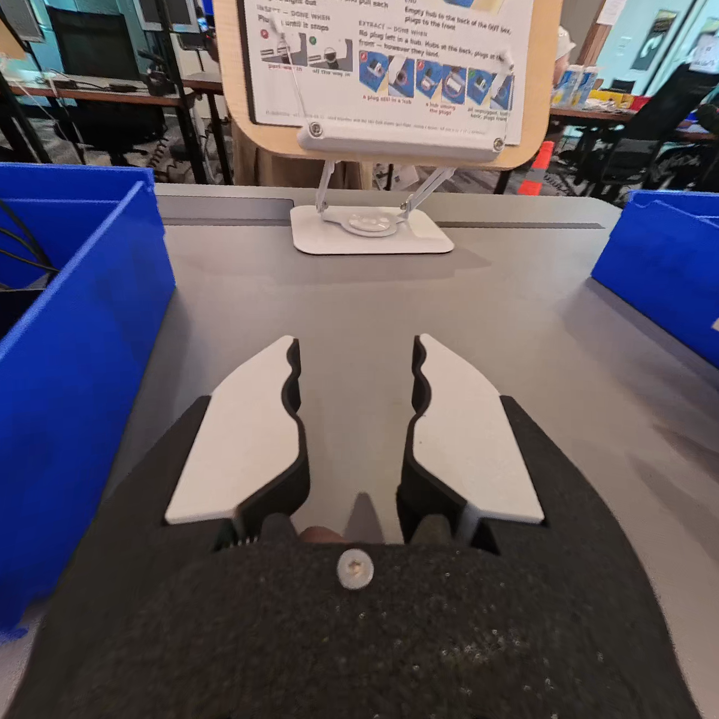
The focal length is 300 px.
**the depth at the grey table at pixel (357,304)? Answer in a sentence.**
It's about 32 centimeters away.

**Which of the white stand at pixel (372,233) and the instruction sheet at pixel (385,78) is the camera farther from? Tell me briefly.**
Looks like the white stand.

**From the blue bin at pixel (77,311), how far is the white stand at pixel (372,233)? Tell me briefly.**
Estimated: 36 centimeters.

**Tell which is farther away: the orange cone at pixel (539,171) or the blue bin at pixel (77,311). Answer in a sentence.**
That's the orange cone.

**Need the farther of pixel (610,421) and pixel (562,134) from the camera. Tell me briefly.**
pixel (562,134)

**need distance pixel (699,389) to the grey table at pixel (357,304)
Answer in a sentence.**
It comes to 32 centimeters.

